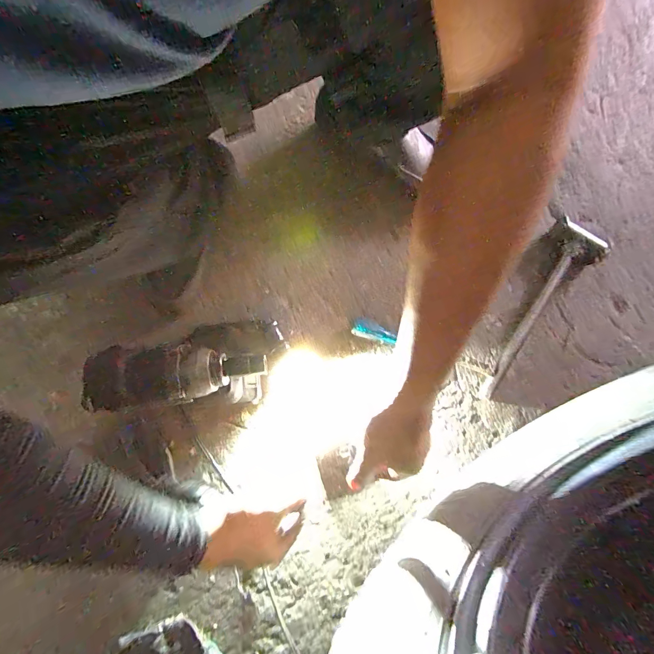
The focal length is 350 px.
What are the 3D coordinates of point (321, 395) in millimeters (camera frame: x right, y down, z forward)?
(-10, 118, 613)

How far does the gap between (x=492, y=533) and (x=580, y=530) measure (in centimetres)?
8.8

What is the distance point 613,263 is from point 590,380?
0.24 metres

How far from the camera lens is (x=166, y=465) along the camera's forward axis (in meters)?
0.56

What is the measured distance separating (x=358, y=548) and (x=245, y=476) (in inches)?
8.21

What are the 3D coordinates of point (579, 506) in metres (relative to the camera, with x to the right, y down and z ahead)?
(0.254, 0.181, 0.356)

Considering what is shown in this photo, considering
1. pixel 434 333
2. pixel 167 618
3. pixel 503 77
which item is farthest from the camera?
pixel 167 618

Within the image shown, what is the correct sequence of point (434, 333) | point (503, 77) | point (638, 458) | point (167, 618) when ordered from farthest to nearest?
point (167, 618)
point (638, 458)
point (434, 333)
point (503, 77)

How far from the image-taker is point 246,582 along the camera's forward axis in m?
0.54

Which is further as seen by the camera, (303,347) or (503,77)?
(303,347)

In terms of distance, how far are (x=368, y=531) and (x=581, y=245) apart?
0.61 metres

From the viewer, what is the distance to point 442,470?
0.58 meters

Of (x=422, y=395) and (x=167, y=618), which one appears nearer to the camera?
(x=422, y=395)

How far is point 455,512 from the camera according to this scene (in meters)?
0.37

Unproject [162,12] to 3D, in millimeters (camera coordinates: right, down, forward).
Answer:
(-95, -182, 205)

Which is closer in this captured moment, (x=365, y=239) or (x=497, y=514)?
(x=497, y=514)

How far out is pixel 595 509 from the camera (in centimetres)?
35.2

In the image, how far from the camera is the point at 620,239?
2.252ft

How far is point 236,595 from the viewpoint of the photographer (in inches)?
21.19

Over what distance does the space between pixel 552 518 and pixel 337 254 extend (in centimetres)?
48.3

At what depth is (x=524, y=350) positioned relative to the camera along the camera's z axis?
621 millimetres

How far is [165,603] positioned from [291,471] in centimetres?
26.1

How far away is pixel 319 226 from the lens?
2.128 ft
